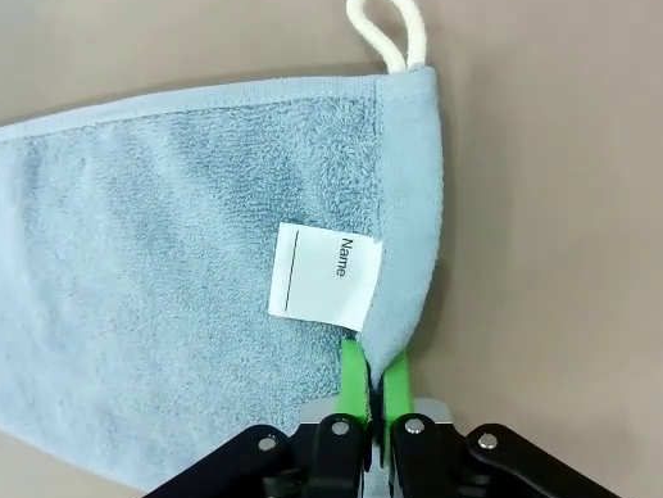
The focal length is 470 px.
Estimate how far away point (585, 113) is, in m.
0.132
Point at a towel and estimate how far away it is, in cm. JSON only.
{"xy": [119, 343], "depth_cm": 18.0}
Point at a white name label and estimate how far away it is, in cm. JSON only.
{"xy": [325, 274], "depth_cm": 14.0}
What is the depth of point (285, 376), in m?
0.163
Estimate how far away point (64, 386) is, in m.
0.196
